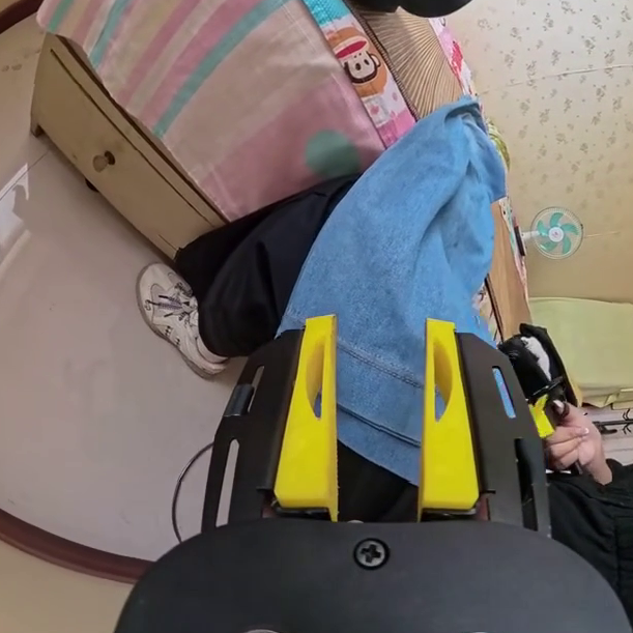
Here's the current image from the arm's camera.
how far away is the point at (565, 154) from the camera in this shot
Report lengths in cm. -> Looks like 128.5 cm.
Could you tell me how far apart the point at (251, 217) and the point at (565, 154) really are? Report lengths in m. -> Estimated: 2.099 m.
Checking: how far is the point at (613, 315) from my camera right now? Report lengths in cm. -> It's roughly 186.7 cm from the lens.
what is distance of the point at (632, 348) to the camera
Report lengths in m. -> 1.625 m.
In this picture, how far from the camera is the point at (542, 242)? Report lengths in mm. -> That's 1595 mm.
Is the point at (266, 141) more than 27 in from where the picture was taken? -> no
